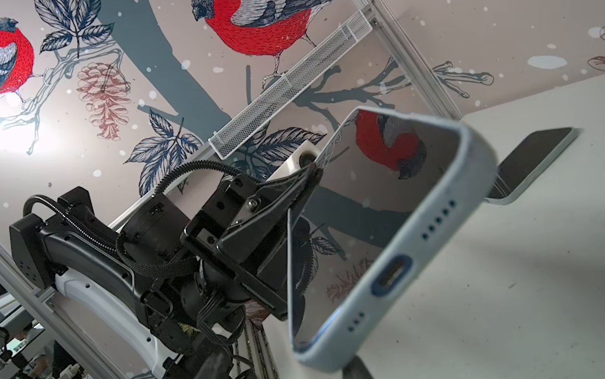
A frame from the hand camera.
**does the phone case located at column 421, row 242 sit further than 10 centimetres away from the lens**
nope

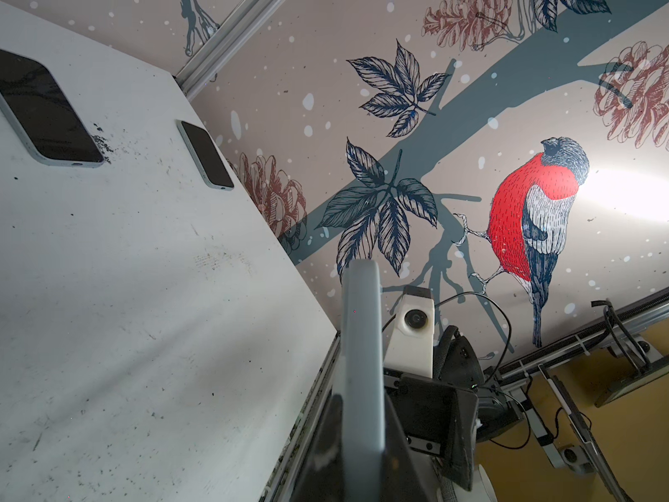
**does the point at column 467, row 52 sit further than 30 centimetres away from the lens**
yep

